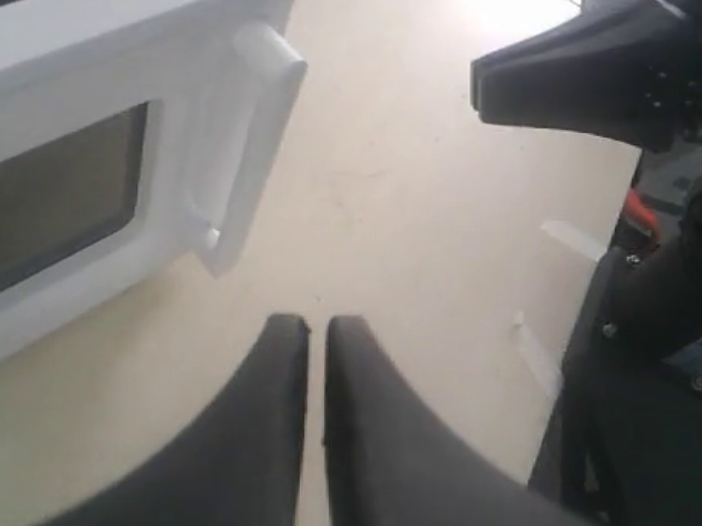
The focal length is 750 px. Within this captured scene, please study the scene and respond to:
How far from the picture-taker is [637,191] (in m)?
0.745

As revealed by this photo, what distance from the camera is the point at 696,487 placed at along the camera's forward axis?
0.558m

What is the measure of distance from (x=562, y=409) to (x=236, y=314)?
9.96 inches

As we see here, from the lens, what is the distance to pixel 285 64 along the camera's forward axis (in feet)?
0.923

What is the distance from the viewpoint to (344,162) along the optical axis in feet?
2.067

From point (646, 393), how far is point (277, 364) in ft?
1.759

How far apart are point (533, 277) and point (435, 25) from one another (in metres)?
0.288

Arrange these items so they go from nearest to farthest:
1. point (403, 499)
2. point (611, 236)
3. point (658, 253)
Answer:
point (403, 499) < point (658, 253) < point (611, 236)

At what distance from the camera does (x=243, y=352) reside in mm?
519

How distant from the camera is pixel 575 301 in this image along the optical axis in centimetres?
62.9

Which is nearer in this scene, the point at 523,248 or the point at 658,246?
the point at 658,246

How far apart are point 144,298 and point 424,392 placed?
0.678 ft

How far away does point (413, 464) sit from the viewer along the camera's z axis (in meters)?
0.076

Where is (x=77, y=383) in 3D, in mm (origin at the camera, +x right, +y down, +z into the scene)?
(-171, 74, 477)

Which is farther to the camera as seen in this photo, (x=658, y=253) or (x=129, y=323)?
(x=658, y=253)

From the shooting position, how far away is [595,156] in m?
0.726

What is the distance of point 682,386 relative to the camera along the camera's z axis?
589mm

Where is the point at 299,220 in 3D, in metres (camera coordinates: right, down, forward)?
(-0.041, -0.033, 0.587)

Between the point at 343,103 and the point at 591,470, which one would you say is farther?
the point at 343,103

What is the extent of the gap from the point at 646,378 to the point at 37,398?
0.428 meters

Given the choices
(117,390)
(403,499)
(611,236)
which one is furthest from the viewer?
(611,236)

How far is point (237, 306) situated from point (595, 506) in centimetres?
28.8

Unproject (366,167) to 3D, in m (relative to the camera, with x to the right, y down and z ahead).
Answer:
(0.013, -0.081, 0.635)
